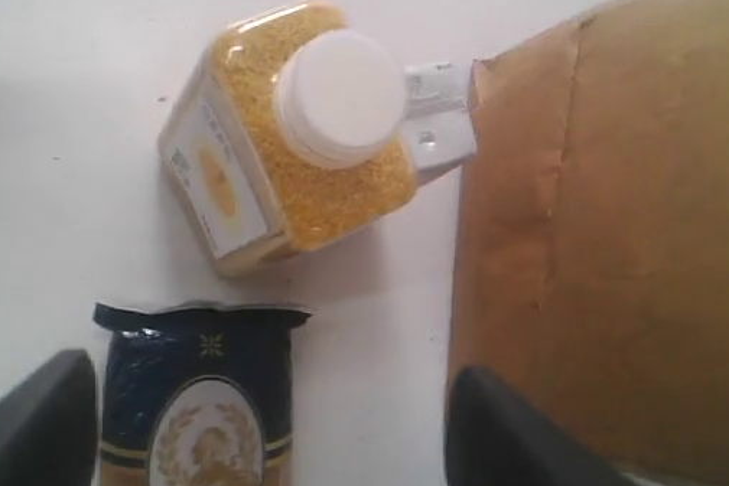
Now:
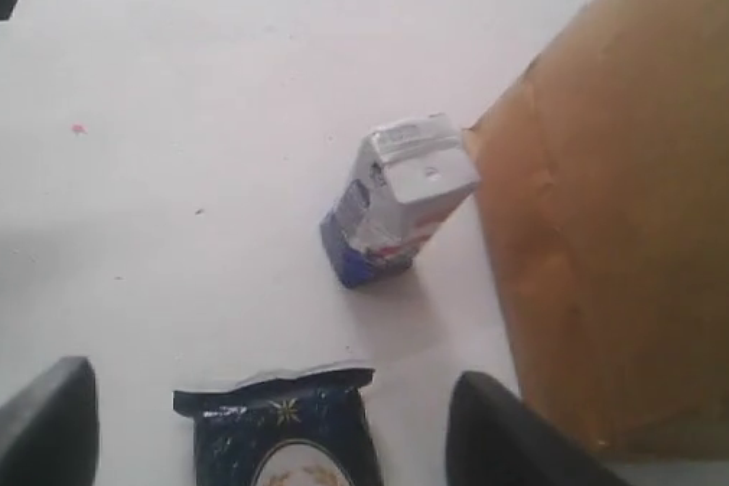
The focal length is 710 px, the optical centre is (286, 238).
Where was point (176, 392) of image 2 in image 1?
[99, 305]
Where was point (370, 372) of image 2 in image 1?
[305, 316]
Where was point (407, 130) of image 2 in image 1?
[411, 82]
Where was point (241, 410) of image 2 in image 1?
[164, 335]
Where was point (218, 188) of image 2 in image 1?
[187, 75]
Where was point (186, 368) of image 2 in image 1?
[115, 273]
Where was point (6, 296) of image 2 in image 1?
out of view
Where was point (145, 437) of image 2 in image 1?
[58, 338]
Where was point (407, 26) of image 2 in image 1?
out of view
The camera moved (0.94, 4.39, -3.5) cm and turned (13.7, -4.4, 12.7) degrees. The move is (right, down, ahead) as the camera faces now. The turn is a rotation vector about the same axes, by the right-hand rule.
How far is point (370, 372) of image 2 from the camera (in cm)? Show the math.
Same point in image 1: (305, 316)
Lens distortion: small
With the camera's turn undone = (305, 316) rotated by (-13.7, 4.4, -12.7) degrees = (400, 483)
Parallax in y = 483 - 372 = 111 px
Pixels from centre = 483 - 238 = 245 px
Depth = (focal length * move down - pixels from centre * move ahead) / parallax = (710 * 4.39 - 245 * (-3.5)) / 111 = (3116.9 - (-857.5)) / 111 = 3974.4 / 111 = 35.8 cm
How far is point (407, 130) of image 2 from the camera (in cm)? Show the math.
Same point in image 1: (411, 82)
Lens distortion: small
With the camera's turn undone = (411, 82) rotated by (-13.7, 4.4, -12.7) degrees = (445, 223)
Parallax in y = 223 - 130 = 93 px
Pixels from centre = 223 - 238 = -15 px
Depth = (focal length * move down - pixels from centre * move ahead) / parallax = (710 * 4.39 - (-15) * (-3.5)) / 93 = (3116.9 - 52.5) / 93 = 3064.4 / 93 = 33.0 cm
